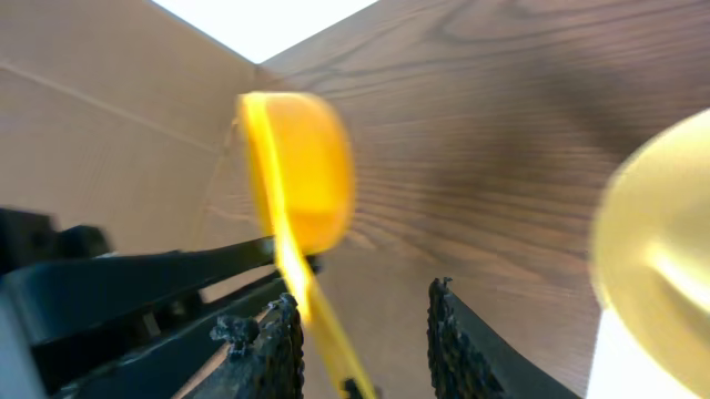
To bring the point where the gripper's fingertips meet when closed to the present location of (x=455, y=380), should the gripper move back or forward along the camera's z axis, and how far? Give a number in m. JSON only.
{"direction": "back", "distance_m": 0.029}

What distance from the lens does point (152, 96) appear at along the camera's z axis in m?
0.67

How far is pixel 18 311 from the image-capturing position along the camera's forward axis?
8.6cm

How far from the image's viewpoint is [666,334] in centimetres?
14.2

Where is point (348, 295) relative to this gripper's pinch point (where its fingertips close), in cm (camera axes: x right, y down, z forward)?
(-0.2, 6.5, 27.2)

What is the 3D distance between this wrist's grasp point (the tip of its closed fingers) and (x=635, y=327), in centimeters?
12.0

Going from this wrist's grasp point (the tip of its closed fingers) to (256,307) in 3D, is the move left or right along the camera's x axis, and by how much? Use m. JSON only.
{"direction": "left", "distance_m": 0.030}

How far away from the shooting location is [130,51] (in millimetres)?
645

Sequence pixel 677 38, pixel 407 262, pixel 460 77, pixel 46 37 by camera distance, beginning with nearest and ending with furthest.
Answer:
pixel 677 38 → pixel 407 262 → pixel 460 77 → pixel 46 37

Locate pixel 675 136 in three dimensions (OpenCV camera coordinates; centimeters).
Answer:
(13.2, -2.5, 14.5)

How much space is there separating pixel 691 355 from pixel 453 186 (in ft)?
0.65

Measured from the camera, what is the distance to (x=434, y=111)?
1.189ft

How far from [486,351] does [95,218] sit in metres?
0.74

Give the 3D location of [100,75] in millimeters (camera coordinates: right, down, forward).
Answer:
(-437, -212, 621)

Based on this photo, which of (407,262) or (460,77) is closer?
(407,262)

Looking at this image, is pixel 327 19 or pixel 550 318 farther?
pixel 327 19

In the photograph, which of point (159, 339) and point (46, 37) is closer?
point (159, 339)

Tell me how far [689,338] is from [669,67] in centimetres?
17.4

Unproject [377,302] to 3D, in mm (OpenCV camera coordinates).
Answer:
(25, 98, 337)

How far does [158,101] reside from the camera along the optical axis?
2.227 feet

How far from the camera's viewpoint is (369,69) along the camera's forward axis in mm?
469

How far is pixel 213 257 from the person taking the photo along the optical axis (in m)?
0.11

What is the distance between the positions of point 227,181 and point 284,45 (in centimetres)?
28.5

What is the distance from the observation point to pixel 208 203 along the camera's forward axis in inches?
29.26

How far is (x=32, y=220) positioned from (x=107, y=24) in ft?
2.17

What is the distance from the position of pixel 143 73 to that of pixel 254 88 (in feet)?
0.68

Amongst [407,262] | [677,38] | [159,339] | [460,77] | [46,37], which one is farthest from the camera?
[46,37]
